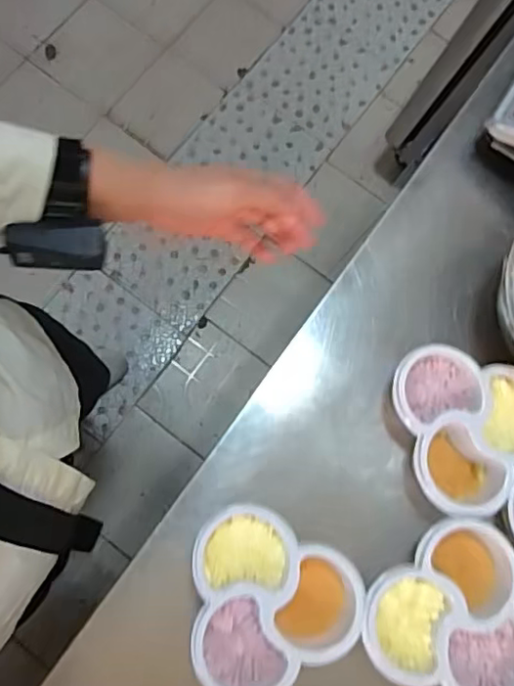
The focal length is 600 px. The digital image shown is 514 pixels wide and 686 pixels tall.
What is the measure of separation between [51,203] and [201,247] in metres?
0.956

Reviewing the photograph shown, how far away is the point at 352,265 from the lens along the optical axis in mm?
613

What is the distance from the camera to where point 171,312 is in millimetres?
1336

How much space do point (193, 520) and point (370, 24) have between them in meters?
1.444

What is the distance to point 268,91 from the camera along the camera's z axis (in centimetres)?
145.6

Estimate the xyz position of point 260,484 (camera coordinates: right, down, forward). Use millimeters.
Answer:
(2, 125, 547)

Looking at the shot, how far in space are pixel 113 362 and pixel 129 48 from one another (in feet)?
2.608

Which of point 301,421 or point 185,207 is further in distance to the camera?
point 301,421

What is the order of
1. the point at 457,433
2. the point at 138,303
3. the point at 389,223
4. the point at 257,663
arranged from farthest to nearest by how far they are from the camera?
the point at 138,303 > the point at 389,223 > the point at 457,433 > the point at 257,663

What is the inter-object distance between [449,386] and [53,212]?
0.379 meters

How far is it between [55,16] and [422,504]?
144.2cm

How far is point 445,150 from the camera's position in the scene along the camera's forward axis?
64.4 cm

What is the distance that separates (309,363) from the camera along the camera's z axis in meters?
0.589

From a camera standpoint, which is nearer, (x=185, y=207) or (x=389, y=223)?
(x=185, y=207)

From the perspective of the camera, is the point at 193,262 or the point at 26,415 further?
the point at 193,262

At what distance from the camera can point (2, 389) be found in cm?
41.1

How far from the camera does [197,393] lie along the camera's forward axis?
1327 millimetres

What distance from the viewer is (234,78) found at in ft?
4.767

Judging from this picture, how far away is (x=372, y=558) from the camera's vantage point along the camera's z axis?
0.526m

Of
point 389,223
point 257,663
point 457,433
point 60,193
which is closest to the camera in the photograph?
point 60,193

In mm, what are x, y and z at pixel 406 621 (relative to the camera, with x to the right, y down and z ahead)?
(120, 225, 517)

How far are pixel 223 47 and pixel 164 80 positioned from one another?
0.172 meters

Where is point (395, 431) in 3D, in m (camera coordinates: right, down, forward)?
(0.128, 0.081, 0.585)
